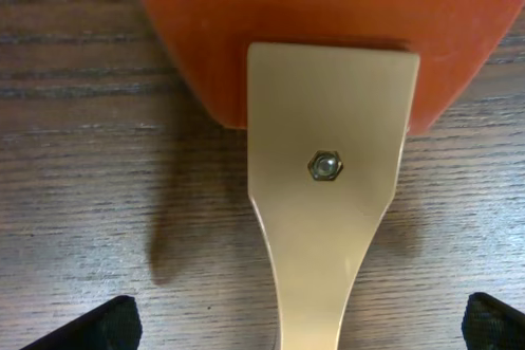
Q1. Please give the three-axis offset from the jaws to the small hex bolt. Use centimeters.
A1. Right: 0.6 centimetres; up: 4.4 centimetres; back: 0.1 centimetres

